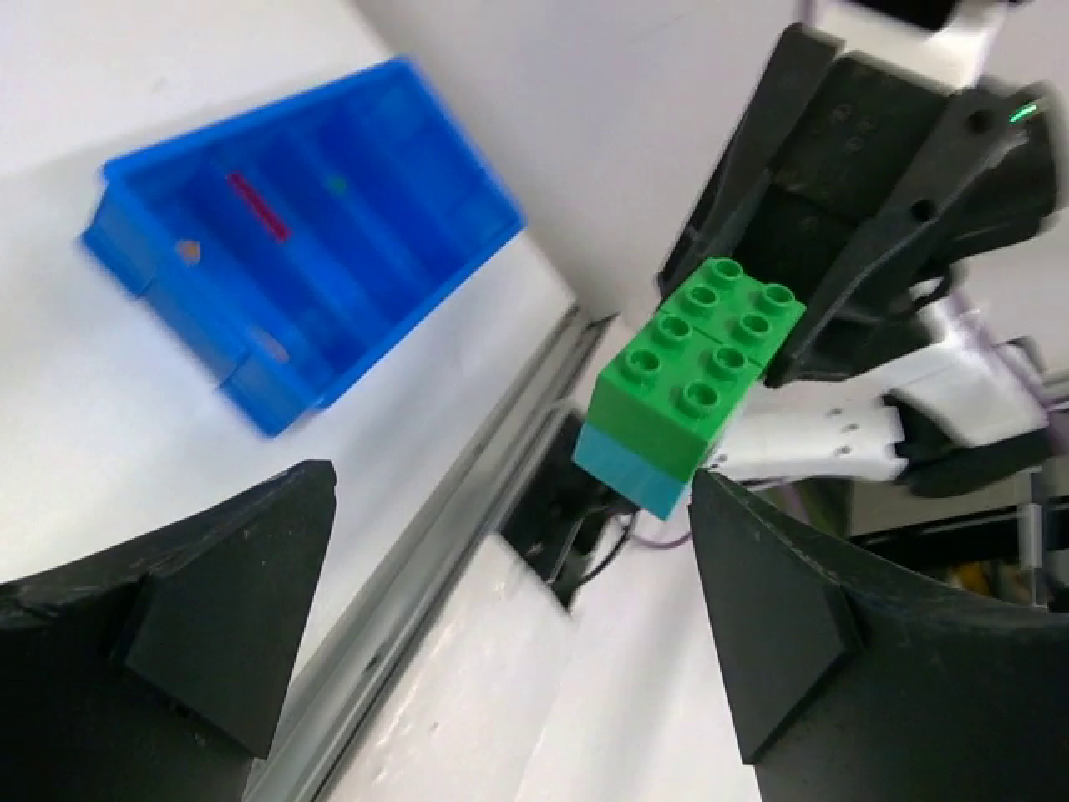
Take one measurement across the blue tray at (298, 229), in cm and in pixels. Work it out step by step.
Actual span ≈ 19.6 cm
Edge pixels: (219, 123), (409, 329)
Span in the image = √((409 - 219)² + (329 - 123)²) = 280 px
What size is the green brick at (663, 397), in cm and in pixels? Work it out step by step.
Actual span ≈ 3.6 cm
Edge pixels: (630, 448), (705, 336)
Span in the image = √((705 - 630)² + (448 - 336)²) = 135 px
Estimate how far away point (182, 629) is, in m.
0.09
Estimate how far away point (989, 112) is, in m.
0.21
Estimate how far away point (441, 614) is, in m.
0.55
